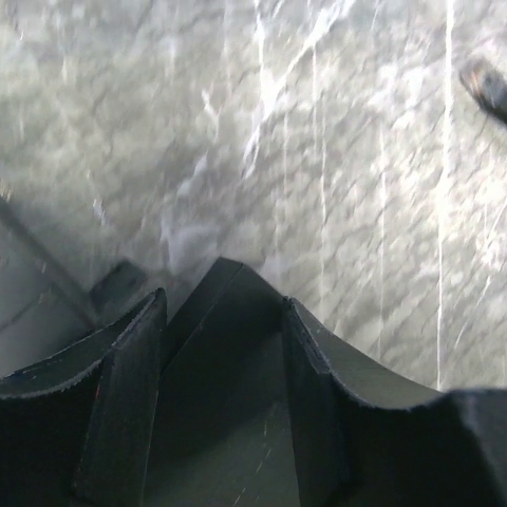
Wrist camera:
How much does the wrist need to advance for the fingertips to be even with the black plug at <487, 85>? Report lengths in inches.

5.2

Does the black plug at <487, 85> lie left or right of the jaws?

right

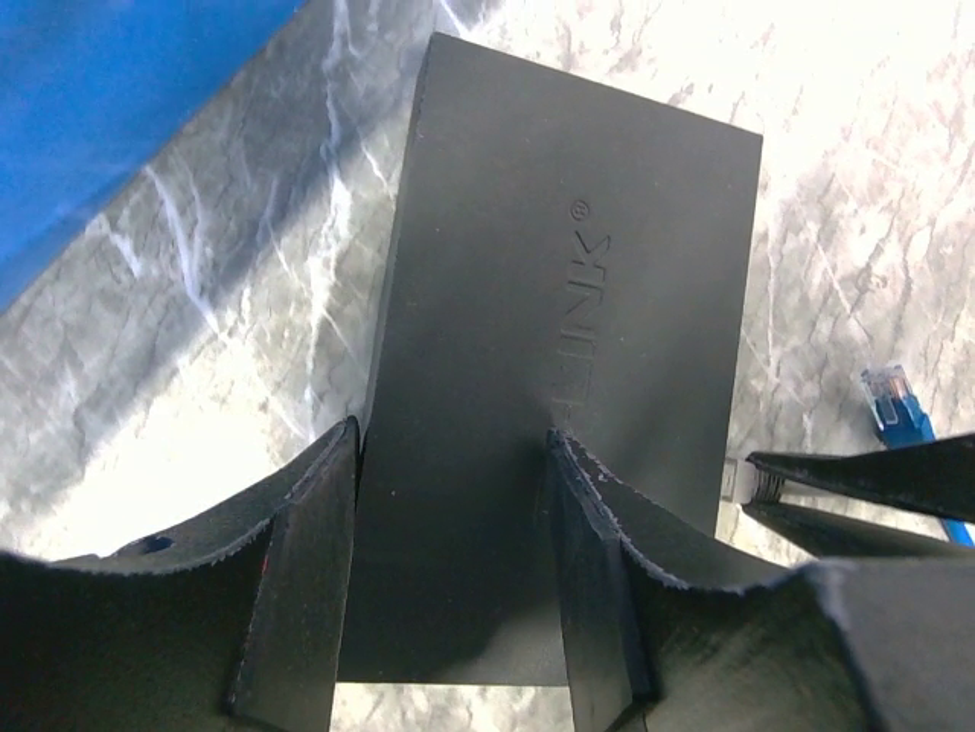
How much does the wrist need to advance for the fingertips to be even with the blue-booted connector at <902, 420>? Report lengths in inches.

1.4

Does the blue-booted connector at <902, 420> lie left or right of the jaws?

right

